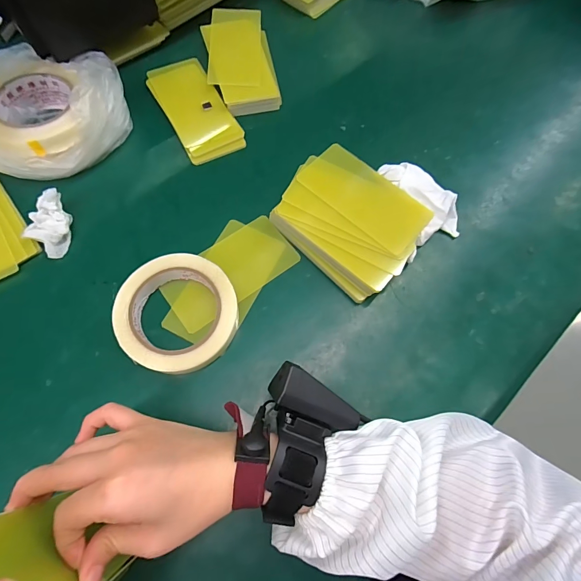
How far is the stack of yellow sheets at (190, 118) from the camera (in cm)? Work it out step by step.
Edge pixels: (169, 64), (223, 156)
Physical size ≈ 13.2 cm
Apparent size = √((223 − 169)² + (156 − 64)²) = 107 px
Focal length ≈ 340 px
Distance from the camera = focal length × physical size / apparent size = 340 × 13.2 / 107 = 41.9 cm
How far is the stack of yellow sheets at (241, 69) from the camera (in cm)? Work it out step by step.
Edge pixels: (224, 8), (250, 115)
Physical size ≈ 14.4 cm
Apparent size = √((250 − 224)² + (115 − 8)²) = 110 px
Distance from the camera = focal length × physical size / apparent size = 340 × 14.4 / 110 = 44.5 cm
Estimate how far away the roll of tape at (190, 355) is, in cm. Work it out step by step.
Edge pixels: (111, 313), (238, 313)
Physical size ≈ 12.1 cm
Apparent size = 238 − 111 = 127 px
Distance from the camera = focal length × physical size / apparent size = 340 × 12.1 / 127 = 32.4 cm
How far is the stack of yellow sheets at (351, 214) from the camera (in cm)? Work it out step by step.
Edge pixels: (290, 182), (405, 265)
Physical size ≈ 15.2 cm
Apparent size = √((405 − 290)² + (265 − 182)²) = 142 px
Distance from the camera = focal length × physical size / apparent size = 340 × 15.2 / 142 = 36.4 cm
